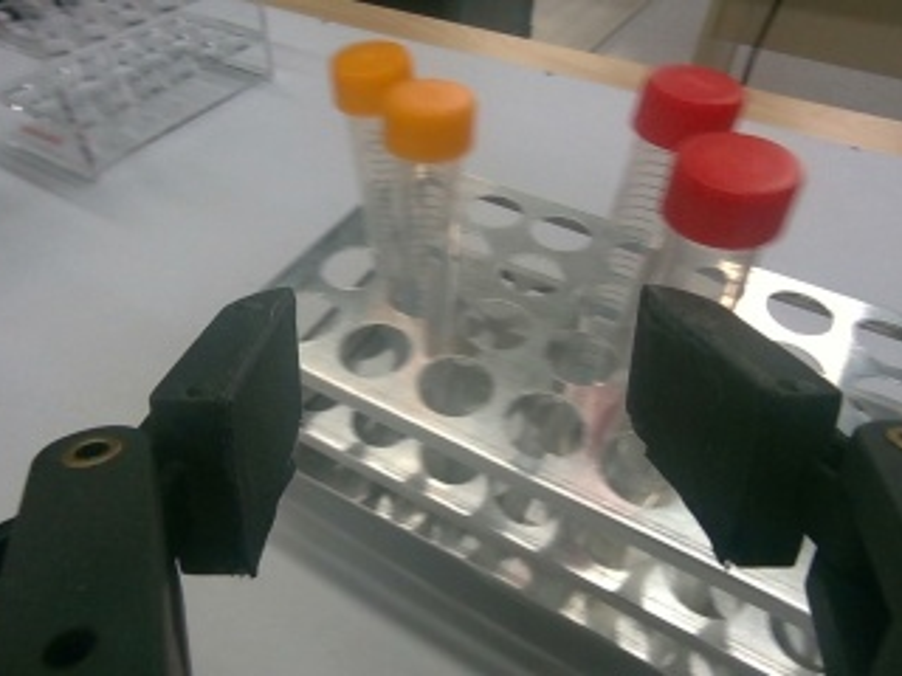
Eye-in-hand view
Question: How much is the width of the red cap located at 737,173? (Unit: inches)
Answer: Probably around 0.8 inches.

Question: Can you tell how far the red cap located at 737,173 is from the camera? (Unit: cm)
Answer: About 10.0 centimeters from the camera.

